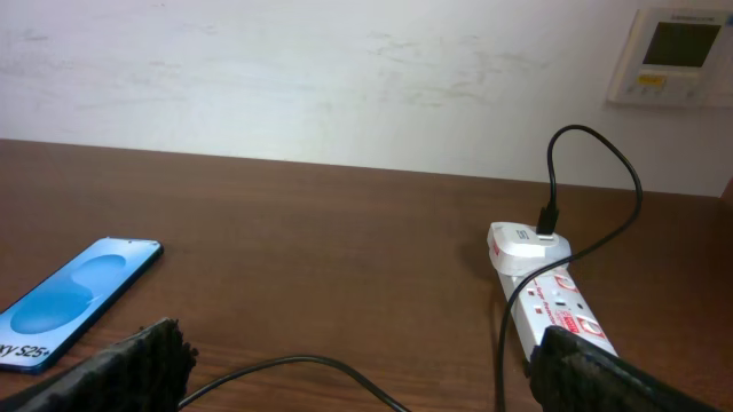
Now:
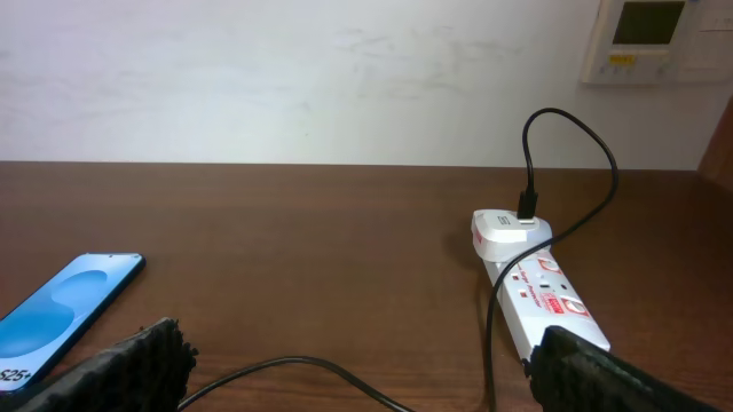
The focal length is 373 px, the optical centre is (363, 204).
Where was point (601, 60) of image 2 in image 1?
[630, 79]
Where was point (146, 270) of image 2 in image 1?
[163, 258]
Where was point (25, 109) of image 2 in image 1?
[56, 92]
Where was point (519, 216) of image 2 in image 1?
[538, 232]
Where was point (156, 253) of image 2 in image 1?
[172, 242]
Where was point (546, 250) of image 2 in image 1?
[564, 267]
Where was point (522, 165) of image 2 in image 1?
[543, 180]
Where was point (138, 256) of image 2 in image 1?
[156, 244]
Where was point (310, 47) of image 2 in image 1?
[337, 48]
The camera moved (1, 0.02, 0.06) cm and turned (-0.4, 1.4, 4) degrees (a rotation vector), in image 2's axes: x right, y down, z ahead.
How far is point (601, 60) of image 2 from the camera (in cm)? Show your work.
Match in image 1: (630, 79)
Lens distortion: small
Corrected for the turn = (630, 79) rotated by (0.4, -1.4, -4) degrees = (608, 60)
Shift in x = 608 - 601 = 7 px, too small to triangulate
Depth by eye ~ 53.8 cm
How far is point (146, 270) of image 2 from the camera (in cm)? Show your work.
Match in image 1: (163, 258)
Lens distortion: small
Corrected for the turn = (163, 258) rotated by (0.4, -1.4, -4) degrees = (156, 270)
Shift in x = 156 - 146 = 10 px
Pixels from centre = 156 - 363 = -207 px
Depth = (focal length * move right - pixels from centre * move ahead) / shift = (373 * 1 - (-207) * 0.06) / 10 = (373 - (-12.42)) / 10 = 385.42 / 10 = 38.5 cm
